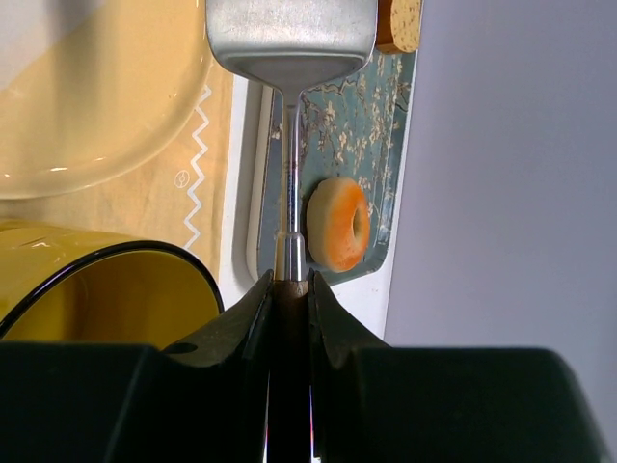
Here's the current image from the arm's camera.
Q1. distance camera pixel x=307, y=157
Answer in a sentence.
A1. In camera coordinates, pixel x=307, y=157 has a depth of 337 millimetres.

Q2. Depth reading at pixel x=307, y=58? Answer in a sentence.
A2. Looking through the camera, pixel x=307, y=58 is about 127 millimetres away.

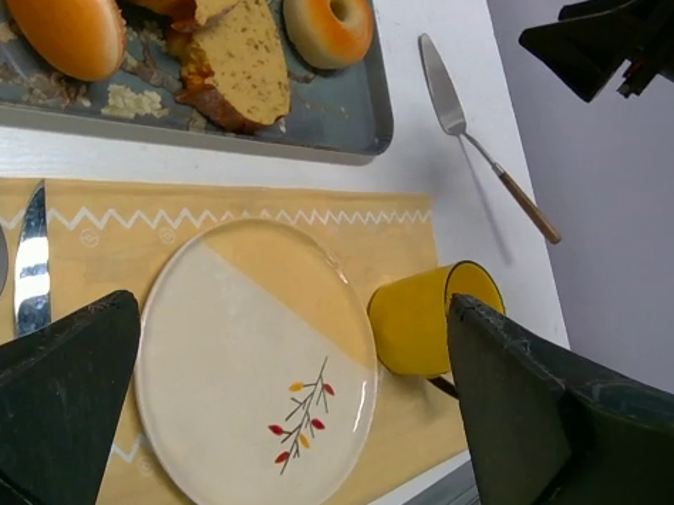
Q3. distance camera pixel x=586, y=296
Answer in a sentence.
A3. In camera coordinates, pixel x=586, y=296 has a depth of 804 millimetres.

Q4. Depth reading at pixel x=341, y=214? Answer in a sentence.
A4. Looking through the camera, pixel x=341, y=214 is about 483 millimetres away.

